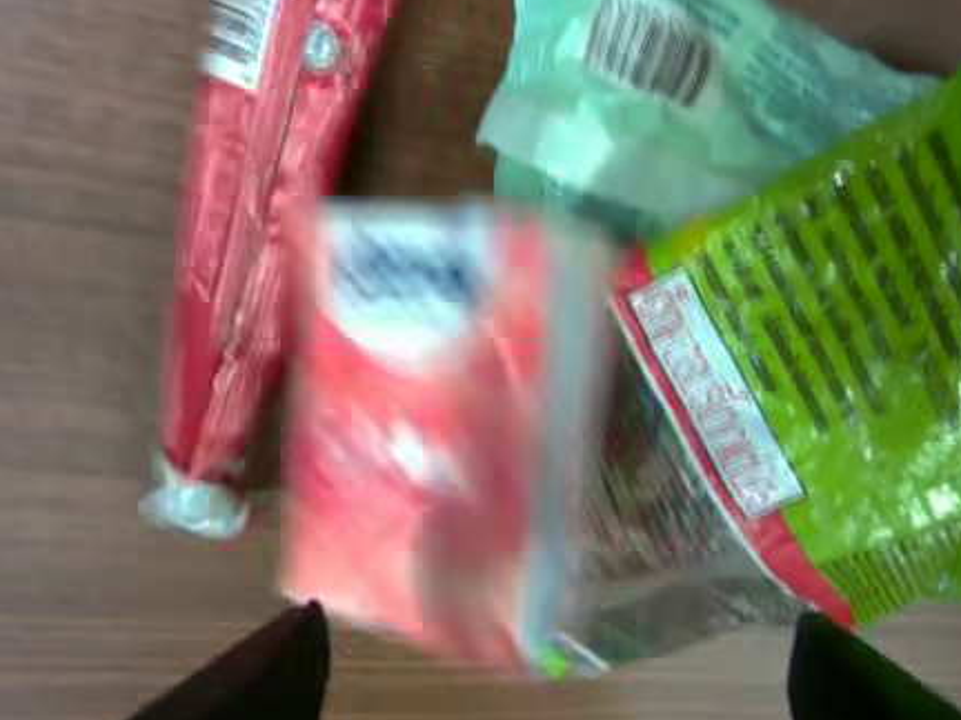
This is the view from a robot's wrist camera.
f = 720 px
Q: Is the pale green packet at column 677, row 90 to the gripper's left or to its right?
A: Right.
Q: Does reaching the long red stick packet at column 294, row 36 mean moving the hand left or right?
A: Left.
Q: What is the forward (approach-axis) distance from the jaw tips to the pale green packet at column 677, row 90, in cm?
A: About 7.2 cm.
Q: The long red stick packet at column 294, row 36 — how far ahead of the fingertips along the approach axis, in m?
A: About 0.068 m.
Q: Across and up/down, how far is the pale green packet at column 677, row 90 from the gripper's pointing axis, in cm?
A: 2.2 cm right, 6.5 cm up.
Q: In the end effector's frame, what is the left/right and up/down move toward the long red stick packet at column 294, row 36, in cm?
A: 4.7 cm left, 7.4 cm up.
